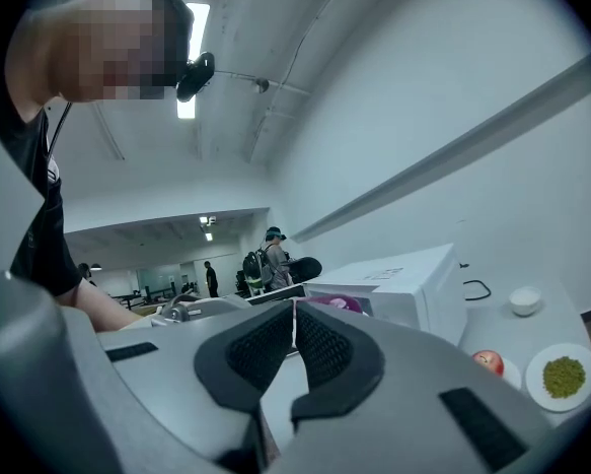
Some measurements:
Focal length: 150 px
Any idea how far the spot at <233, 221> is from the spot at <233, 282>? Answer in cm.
Best guess: 196.2 cm.
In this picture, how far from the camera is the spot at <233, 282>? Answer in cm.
It's 467.3 cm away.
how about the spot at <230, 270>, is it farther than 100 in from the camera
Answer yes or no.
Yes
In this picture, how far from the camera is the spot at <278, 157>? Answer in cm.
About 252.9 cm.
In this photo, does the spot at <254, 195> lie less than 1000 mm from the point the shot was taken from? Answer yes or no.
No
